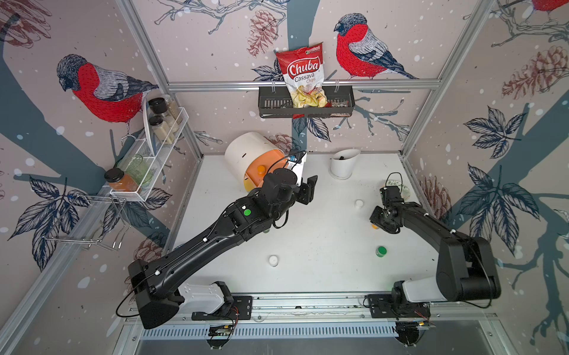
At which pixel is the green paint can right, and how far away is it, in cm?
(381, 251), 84.2 cm
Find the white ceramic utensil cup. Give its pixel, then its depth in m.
(342, 162), 1.054 m
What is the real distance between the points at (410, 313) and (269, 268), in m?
0.493
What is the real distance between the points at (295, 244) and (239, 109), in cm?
69.6
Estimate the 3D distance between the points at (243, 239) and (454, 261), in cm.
43.5
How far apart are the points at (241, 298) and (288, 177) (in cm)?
54.8
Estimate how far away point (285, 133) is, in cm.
118.7
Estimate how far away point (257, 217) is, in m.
0.449
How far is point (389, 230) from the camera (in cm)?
81.0
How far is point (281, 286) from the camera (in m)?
0.805
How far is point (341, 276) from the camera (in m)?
0.822
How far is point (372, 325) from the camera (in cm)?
71.5
